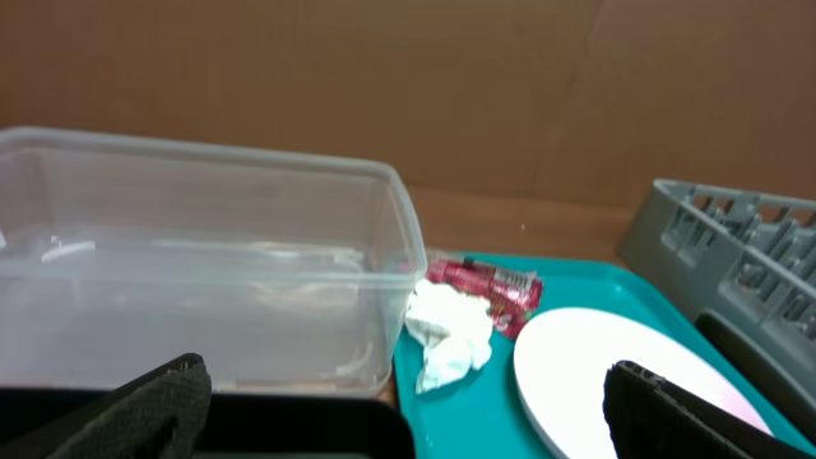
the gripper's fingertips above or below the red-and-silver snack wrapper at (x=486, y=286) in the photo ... below
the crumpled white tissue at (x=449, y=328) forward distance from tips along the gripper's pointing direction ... 18 cm
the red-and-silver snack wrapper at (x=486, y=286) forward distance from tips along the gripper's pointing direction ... 24 cm
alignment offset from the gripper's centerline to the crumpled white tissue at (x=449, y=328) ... 3 cm right, 13 cm down
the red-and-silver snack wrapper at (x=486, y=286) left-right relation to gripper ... right
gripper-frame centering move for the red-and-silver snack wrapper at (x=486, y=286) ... 7 cm right, 14 cm down
